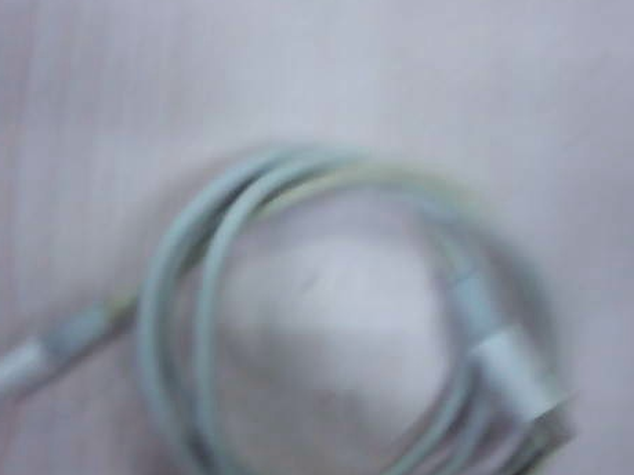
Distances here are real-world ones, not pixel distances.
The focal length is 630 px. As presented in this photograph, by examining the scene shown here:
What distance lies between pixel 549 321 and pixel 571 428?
0.076 ft

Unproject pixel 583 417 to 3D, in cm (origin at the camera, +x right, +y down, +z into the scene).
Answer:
(5.6, 3.8, 13.2)

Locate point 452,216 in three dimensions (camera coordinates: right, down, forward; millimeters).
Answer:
(28, -4, 129)

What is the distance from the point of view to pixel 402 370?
4.99 inches

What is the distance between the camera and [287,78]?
0.410 feet

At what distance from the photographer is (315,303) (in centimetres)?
12.5

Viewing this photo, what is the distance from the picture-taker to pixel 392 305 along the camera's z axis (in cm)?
12.7

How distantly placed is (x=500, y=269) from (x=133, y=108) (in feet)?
0.263

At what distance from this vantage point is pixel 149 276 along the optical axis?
0.384 ft

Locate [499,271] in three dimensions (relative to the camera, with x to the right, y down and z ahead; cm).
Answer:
(3.8, 0.7, 13.0)

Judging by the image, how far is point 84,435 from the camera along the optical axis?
0.118 meters

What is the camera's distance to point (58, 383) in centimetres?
11.8

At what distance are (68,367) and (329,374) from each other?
0.050m

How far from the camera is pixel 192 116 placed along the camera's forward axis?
122mm

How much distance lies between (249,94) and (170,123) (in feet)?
0.053

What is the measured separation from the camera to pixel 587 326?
0.132 meters

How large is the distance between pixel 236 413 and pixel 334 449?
2.1 cm
